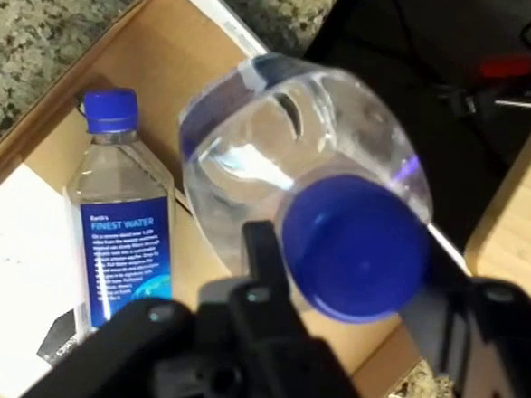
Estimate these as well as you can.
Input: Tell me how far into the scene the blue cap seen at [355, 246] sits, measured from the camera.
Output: Depth: 0.150 metres.
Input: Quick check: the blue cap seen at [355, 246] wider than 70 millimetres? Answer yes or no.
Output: No
